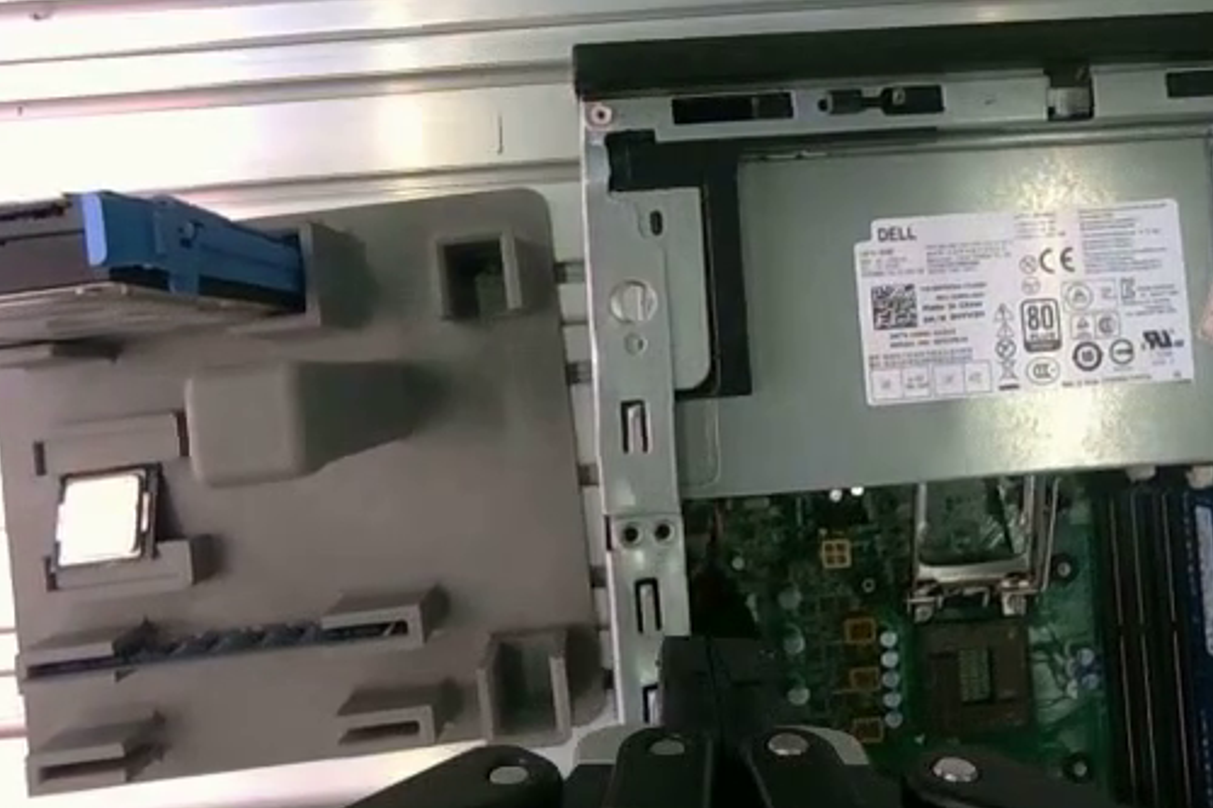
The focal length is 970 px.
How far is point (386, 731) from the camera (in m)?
0.34
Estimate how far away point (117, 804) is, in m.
0.37
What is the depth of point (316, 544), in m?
0.36
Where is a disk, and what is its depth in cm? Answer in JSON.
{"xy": [76, 258], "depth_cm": 21.9}
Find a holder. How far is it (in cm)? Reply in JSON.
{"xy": [316, 450], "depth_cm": 23.8}
